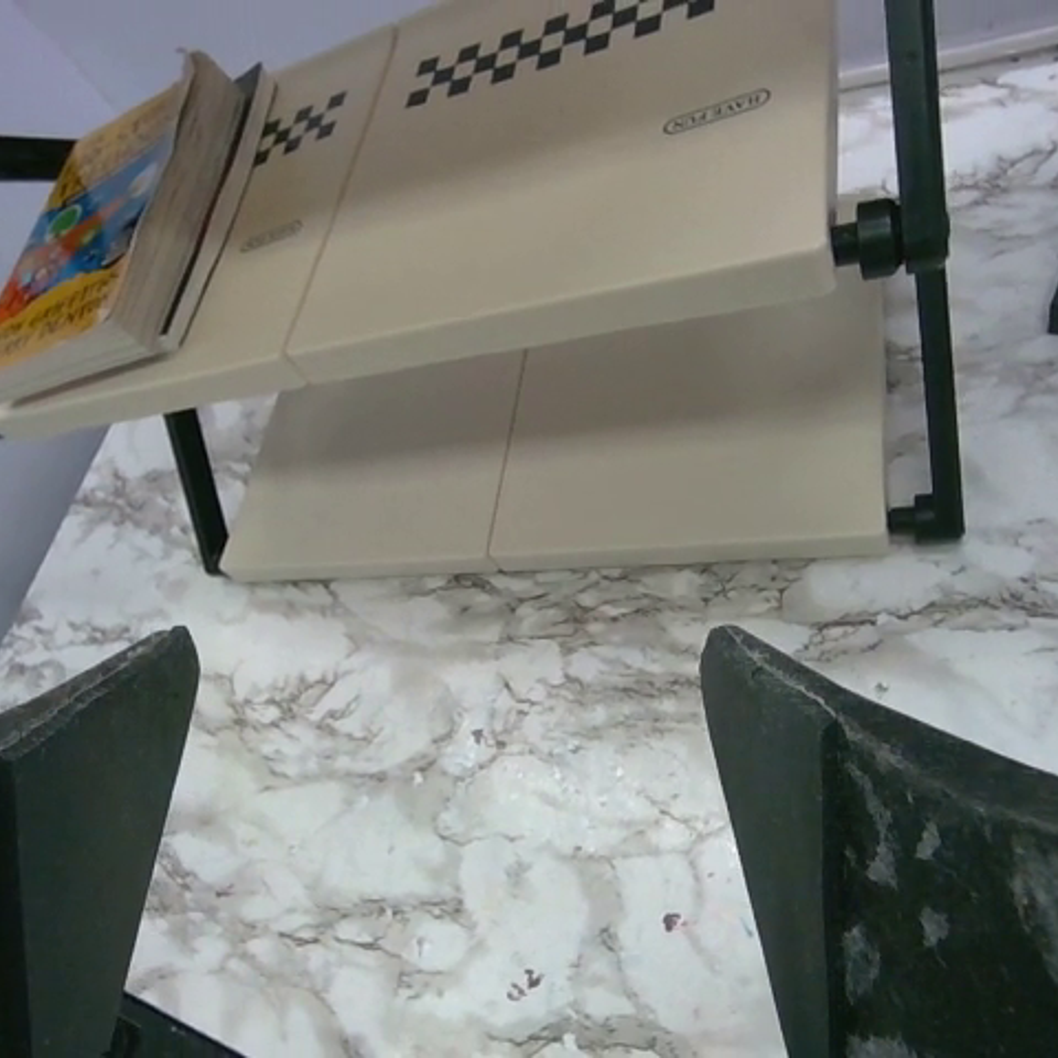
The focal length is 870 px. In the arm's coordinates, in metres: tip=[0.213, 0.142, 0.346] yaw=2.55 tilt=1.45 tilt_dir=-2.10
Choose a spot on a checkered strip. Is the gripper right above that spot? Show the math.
Checkered strip: pixel (459, 78)
Where the gripper would land: (792, 915)
Offset right in the picture ≈ -0.049 m
Offset up in the picture ≈ 0.361 m
Picture right, in the arm's axes = (cos(yaw), sin(yaw)) = (cos(2.55), sin(2.55)) = (-0.830, 0.558)
Picture up, in the arm's axes = (-sin(yaw), cos(yaw)) = (-0.558, -0.830)
Move = offset right × picture right + offset up × picture up = -0.049 × (-0.830, 0.558) + 0.361 × (-0.558, -0.830) = (-0.161, -0.327) m
Goal = tip + move = (0.213, 0.142) + (-0.161, -0.327) = (0.052, -0.185) m
Length of the move = √((-0.161)² + (-0.327)²) = 0.364 m
Lined up (within 0.02 m)? 0.364 ≥ 0.02, so no
